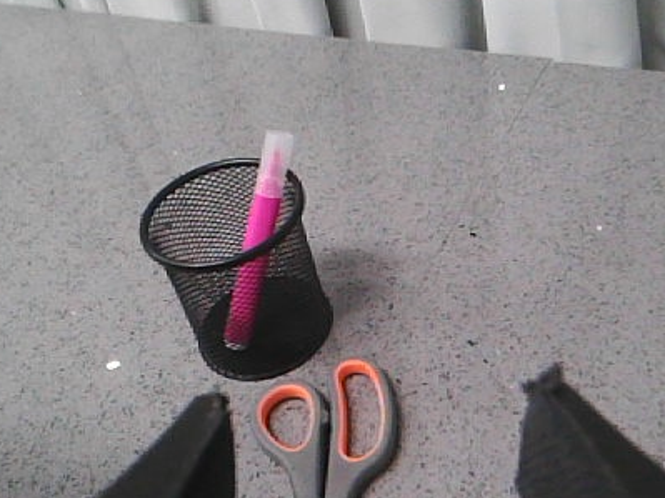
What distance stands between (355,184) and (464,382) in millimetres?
199

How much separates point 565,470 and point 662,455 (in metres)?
0.336

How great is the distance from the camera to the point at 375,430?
1.417 feet

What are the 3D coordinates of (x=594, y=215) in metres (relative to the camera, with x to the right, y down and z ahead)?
(0.169, -0.022, 0.519)

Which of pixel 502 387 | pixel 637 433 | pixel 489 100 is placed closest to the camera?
pixel 637 433

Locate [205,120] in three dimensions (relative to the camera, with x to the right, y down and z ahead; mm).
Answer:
(-107, -109, 697)

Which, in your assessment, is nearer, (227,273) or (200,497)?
(200,497)

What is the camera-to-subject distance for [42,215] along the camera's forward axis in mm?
638

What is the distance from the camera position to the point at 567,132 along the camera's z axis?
0.587 meters

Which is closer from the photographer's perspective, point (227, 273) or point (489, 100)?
point (227, 273)

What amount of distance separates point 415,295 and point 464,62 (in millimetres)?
269

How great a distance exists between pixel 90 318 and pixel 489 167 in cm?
28.9

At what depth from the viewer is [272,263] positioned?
430 mm

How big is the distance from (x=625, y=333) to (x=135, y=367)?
0.287 metres

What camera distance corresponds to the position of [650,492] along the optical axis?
3.19 inches

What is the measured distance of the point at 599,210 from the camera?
1.713 ft

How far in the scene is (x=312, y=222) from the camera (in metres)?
0.572

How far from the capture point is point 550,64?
2.149ft

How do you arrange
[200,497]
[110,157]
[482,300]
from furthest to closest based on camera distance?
[110,157] → [482,300] → [200,497]

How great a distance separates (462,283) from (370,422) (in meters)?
0.111

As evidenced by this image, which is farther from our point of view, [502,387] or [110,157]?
[110,157]

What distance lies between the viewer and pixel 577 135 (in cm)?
58.2

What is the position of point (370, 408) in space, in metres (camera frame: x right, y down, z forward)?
(0.021, 0.087, 0.444)
